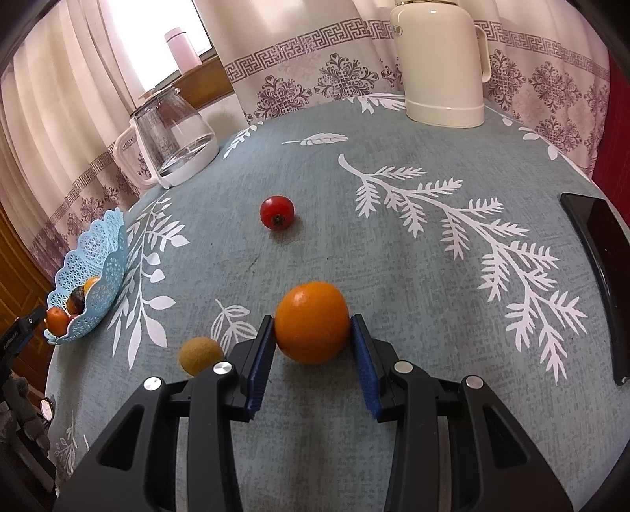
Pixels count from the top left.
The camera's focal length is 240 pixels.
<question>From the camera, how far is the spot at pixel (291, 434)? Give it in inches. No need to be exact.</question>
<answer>~4 in.</answer>
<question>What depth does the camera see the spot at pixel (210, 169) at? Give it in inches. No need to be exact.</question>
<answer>~15 in.</answer>
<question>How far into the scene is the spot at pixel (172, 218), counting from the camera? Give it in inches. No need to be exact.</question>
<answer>~12 in.</answer>
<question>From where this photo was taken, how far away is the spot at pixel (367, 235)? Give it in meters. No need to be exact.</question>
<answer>~0.17 m.</answer>
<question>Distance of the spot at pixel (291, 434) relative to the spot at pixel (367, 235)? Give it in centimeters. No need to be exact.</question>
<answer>~13 cm.</answer>
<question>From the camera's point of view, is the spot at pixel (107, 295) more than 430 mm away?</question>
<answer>No.</answer>
